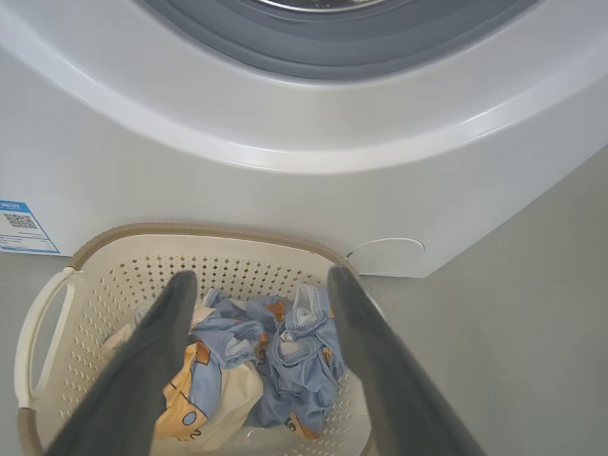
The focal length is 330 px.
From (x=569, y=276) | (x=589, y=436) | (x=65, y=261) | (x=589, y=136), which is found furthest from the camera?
(x=569, y=276)

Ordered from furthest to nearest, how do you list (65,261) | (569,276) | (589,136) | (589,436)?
(569,276), (589,436), (65,261), (589,136)

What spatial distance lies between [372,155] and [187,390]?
0.254 m

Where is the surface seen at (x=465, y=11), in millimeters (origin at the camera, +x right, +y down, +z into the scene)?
(101, -137, 212)

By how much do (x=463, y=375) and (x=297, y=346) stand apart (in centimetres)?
28.2

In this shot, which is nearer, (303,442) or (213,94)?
(213,94)

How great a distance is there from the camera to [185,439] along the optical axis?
29.4 cm

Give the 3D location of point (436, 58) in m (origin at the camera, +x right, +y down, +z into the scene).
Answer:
(0.090, -0.115, 0.229)

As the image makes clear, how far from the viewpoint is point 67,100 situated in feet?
0.657

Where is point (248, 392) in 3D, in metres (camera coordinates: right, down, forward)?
(-0.053, 0.158, 0.319)

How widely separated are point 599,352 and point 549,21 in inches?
22.96

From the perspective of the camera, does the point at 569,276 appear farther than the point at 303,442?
Yes

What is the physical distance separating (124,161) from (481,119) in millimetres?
284

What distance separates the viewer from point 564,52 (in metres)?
0.233

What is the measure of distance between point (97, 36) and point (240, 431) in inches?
14.73

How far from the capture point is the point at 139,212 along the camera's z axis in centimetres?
30.9

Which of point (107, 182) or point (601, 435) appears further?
point (601, 435)

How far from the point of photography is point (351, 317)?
0.090m

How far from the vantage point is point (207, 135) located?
0.839 feet

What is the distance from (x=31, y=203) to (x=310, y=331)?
0.950 ft

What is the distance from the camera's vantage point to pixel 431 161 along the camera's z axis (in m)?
0.293

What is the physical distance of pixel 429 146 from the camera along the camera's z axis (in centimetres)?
28.6

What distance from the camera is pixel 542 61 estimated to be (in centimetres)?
23.8
